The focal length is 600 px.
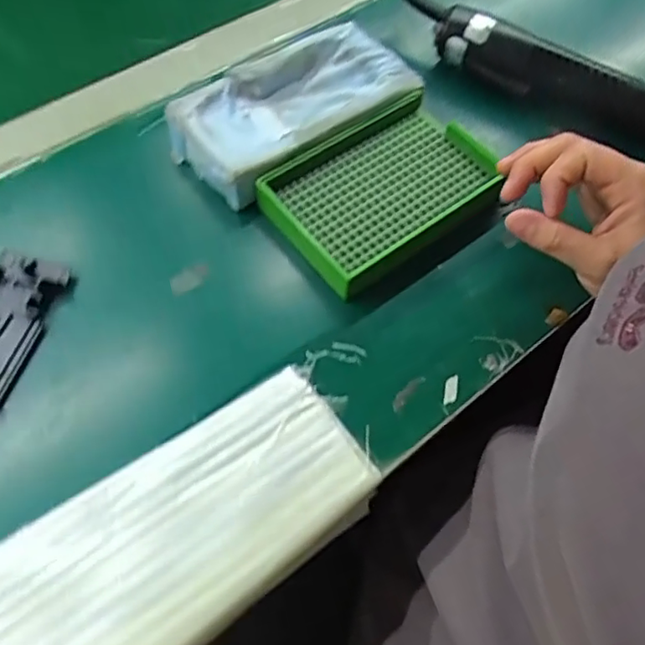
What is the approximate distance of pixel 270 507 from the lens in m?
0.296

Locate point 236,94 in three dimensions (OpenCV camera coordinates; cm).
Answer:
(-5.7, -15.0, 39.4)

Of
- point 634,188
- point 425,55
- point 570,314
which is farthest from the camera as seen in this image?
point 425,55

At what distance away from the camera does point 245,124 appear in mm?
388

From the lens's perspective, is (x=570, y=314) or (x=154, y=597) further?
(x=570, y=314)

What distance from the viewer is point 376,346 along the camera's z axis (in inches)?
13.52

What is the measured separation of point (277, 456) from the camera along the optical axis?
1.012ft

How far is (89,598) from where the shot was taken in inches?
10.72

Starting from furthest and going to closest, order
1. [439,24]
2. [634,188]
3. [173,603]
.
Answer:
[439,24]
[634,188]
[173,603]

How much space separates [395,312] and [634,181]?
14.2 cm

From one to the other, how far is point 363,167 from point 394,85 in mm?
66

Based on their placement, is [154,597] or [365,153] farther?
[365,153]

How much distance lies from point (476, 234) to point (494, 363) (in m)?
0.089

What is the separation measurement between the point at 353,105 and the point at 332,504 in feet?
0.845

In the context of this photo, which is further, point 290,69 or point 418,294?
point 290,69

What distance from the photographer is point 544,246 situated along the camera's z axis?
32.1 centimetres

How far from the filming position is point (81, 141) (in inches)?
15.54

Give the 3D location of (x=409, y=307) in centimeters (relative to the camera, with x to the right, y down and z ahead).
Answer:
(5.2, -0.9, 35.8)

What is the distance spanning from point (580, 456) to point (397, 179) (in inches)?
9.25

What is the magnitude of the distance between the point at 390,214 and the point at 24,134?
26.3cm

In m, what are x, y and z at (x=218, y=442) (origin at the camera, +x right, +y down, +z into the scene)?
(-0.054, 0.062, 0.310)

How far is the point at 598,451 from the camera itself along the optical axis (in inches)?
7.46

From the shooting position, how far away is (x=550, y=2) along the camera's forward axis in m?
0.603
